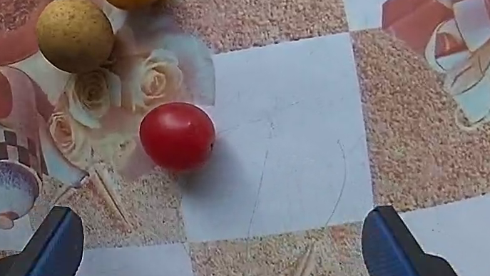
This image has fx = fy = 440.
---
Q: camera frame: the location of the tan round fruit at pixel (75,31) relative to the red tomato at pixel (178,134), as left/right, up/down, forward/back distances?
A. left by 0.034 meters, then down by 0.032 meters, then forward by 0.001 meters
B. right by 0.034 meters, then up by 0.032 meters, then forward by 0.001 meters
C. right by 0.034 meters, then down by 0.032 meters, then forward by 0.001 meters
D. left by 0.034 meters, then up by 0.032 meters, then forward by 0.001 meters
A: D. left by 0.034 meters, then up by 0.032 meters, then forward by 0.001 meters
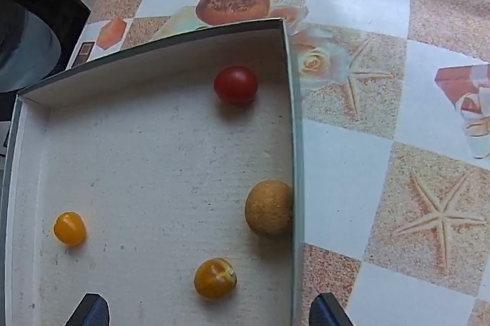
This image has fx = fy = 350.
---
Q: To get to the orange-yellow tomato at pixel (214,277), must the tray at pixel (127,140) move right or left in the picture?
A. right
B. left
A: A. right
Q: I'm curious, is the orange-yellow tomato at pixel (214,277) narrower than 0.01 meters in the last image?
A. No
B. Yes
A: A. No
